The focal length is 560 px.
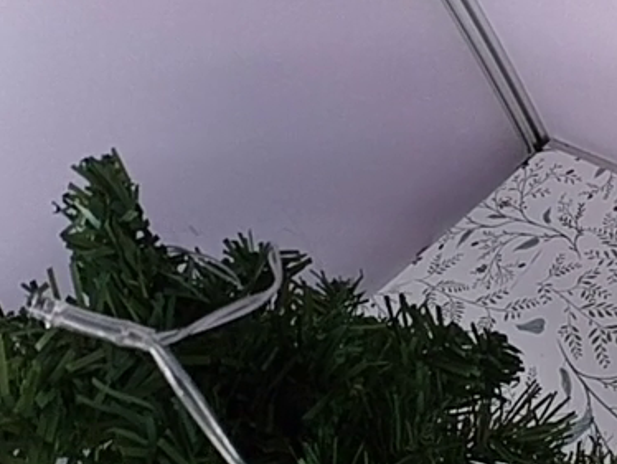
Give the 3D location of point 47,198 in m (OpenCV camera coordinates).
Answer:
(-0.309, -0.044, 0.618)

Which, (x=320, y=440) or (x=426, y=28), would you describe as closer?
(x=320, y=440)

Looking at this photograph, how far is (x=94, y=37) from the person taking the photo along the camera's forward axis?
1.879ft

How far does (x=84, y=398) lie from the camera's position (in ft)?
0.41

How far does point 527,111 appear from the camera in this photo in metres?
0.73

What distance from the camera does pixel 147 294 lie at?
160mm

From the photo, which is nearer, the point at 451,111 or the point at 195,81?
the point at 195,81

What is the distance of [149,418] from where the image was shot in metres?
0.13

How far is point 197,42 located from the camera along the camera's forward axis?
0.61 metres

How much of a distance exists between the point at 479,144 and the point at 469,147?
0.02 m

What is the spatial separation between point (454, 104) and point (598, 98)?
0.21 m

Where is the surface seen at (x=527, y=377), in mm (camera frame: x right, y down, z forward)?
(200, 132, 477)

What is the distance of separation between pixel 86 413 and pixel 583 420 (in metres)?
0.41

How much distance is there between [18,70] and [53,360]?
54.7cm

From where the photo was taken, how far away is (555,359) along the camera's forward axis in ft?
1.54

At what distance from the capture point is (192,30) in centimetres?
60.1

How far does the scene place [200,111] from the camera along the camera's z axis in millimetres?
638

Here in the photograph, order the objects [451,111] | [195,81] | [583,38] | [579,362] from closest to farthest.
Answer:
[579,362]
[583,38]
[195,81]
[451,111]

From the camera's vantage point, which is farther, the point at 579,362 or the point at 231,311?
the point at 579,362

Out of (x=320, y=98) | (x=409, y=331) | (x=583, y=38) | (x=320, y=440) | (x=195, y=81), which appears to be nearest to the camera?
(x=320, y=440)

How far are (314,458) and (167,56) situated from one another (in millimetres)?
557

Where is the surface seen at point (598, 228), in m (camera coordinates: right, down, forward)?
(0.308, -0.008, 0.546)

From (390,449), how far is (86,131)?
1.873 feet
